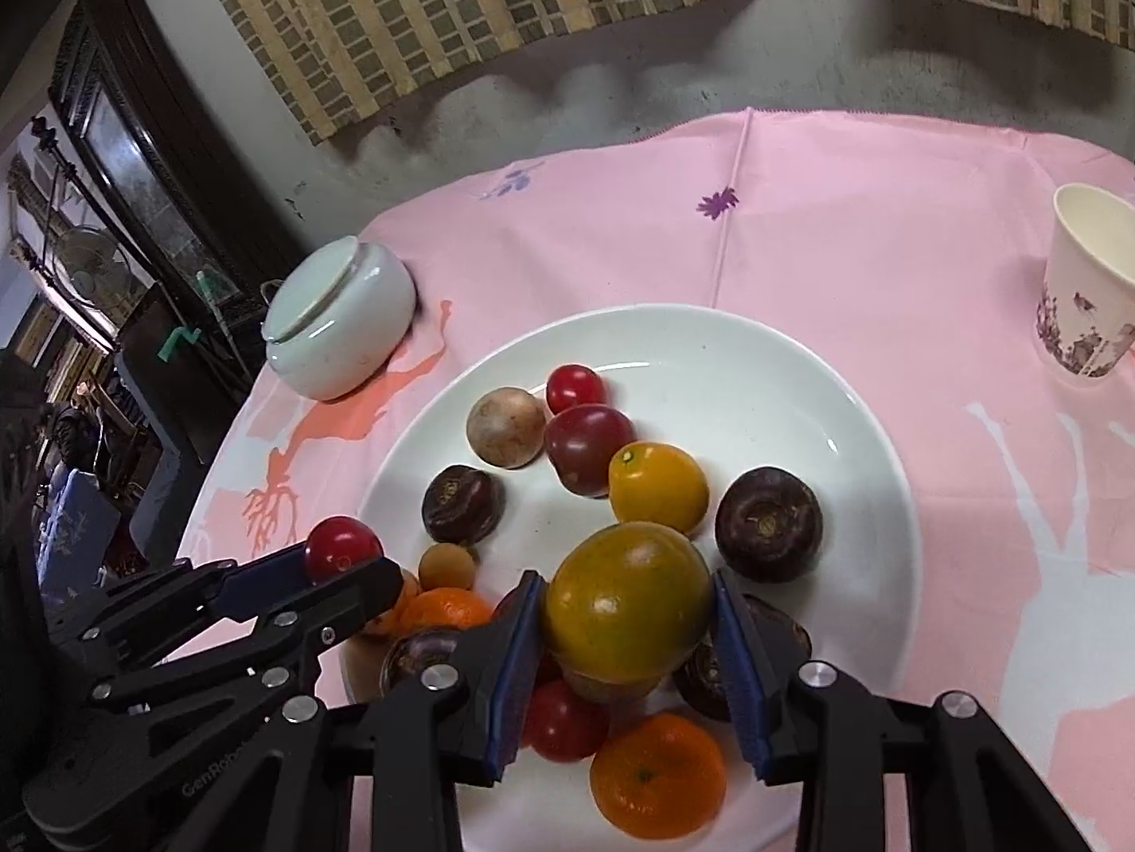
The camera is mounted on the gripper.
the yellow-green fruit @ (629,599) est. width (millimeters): 37
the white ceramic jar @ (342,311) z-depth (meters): 0.29
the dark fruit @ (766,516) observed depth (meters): 0.17
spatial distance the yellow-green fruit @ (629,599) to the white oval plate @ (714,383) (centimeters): 15
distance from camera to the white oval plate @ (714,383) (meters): 0.22
